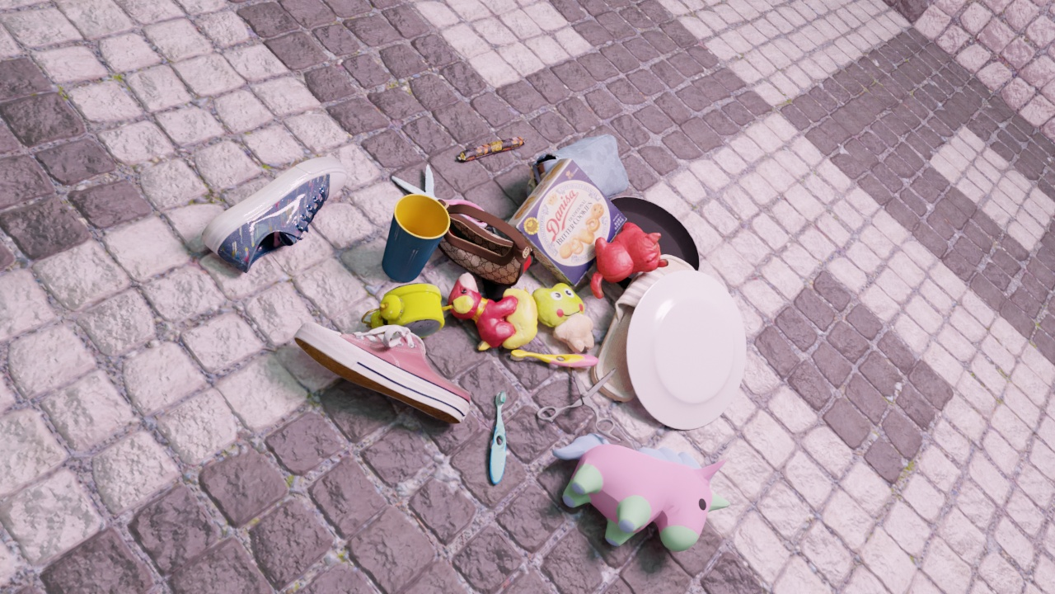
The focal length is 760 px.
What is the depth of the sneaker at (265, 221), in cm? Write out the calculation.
Opposite edges: (210, 251), (342, 164)
Actual size across the view ≈ 21.7 cm
Apparent size = √((342 − 210)² + (251 − 164)²) = 158 px
Distance from the camera = focal length × actual size / apparent size = 760 × 21.7 / 158 = 104.4 cm
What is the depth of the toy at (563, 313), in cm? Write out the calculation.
Opposite edges: (550, 287), (581, 353)
Actual size across the view ≈ 11.1 cm
Apparent size = √((581 − 550)² + (353 − 287)²) = 73 px
Distance from the camera = focal length × actual size / apparent size = 760 × 11.1 / 73 = 115.6 cm
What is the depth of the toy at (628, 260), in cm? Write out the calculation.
Opposite edges: (590, 283), (660, 249)
Actual size across the view ≈ 12.1 cm
Apparent size = √((660 − 590)² + (283 − 249)²) = 78 px
Distance from the camera = focal length × actual size / apparent size = 760 × 12.1 / 78 = 117.9 cm
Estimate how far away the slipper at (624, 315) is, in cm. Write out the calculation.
Opposite edges: (669, 254), (604, 395)
Actual size across the view ≈ 24.0 cm
Apparent size = √((669 − 604)² + (395 − 254)²) = 155 px
Distance from the camera = focal length × actual size / apparent size = 760 × 24.0 / 155 = 117.7 cm
